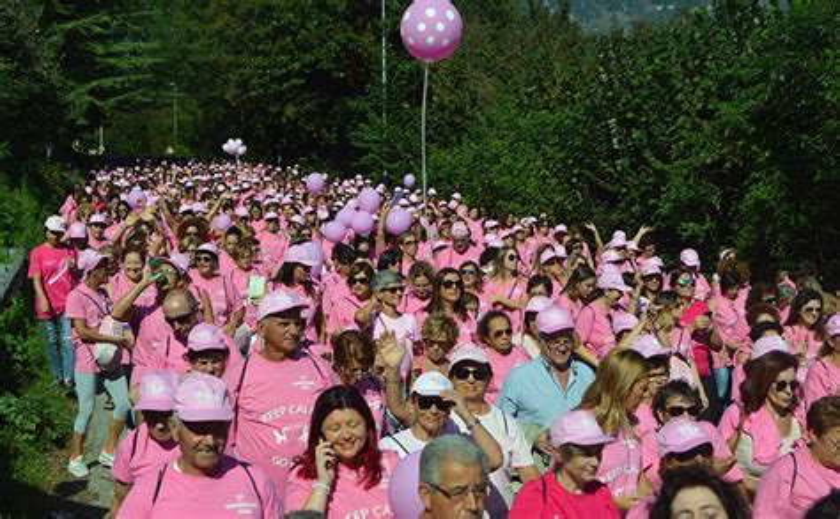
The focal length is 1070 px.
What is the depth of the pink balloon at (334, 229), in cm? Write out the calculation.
Endpoints: (320, 230), (347, 230)
True size ≈ 33.9 cm
Apparent size = 347 - 320 = 27 px
Distance from the camera = focal length · true size / apparent size = 1070 · 33.9 / 27 = 1343.4 cm
